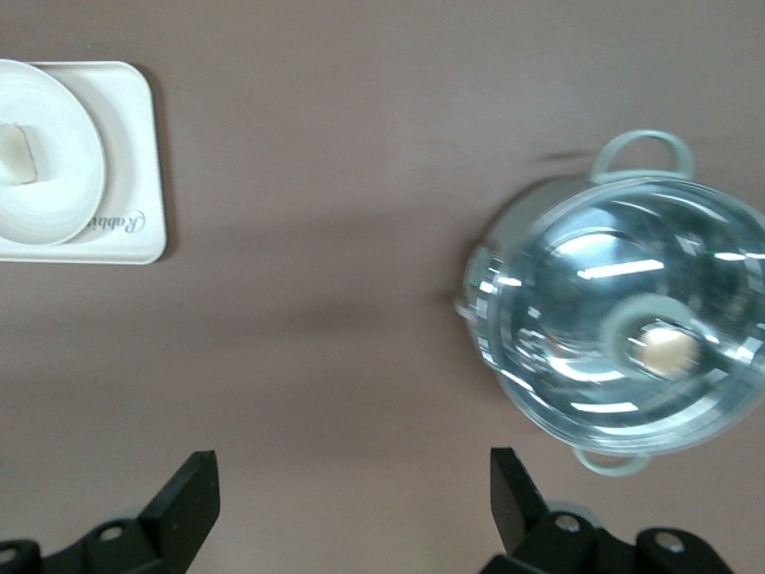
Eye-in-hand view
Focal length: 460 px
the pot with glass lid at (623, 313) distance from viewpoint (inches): 13.8
